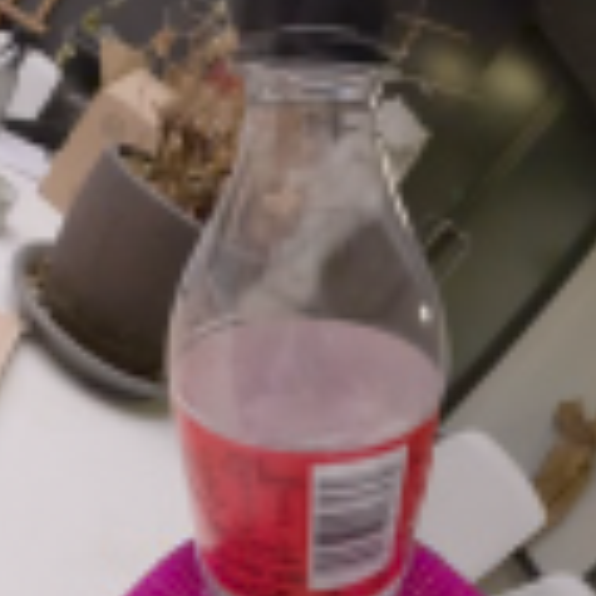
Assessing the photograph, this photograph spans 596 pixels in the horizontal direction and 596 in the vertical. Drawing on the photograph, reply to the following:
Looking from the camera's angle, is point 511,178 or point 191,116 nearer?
point 191,116

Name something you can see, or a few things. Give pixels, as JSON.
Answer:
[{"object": "bottle", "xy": [304, 348]}]

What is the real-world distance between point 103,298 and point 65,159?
1.409 ft

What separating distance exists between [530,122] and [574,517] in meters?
2.53

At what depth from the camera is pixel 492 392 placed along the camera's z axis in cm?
390.6

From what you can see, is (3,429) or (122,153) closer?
(3,429)

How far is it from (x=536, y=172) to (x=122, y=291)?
3445 millimetres

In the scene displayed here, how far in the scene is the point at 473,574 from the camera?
1051mm

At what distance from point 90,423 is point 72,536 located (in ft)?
0.48

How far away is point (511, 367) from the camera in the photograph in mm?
3876

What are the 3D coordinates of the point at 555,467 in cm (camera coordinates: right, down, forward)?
(149.2, 96.9, 282.2)

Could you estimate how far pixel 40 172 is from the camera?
95.1cm

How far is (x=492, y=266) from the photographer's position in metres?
3.59

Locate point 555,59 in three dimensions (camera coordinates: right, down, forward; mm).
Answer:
(1665, -1576, 3050)

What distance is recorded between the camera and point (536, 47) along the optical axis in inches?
117.37

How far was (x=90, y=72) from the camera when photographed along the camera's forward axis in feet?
7.07

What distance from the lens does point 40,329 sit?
20.13 inches

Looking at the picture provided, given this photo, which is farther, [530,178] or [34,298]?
[530,178]
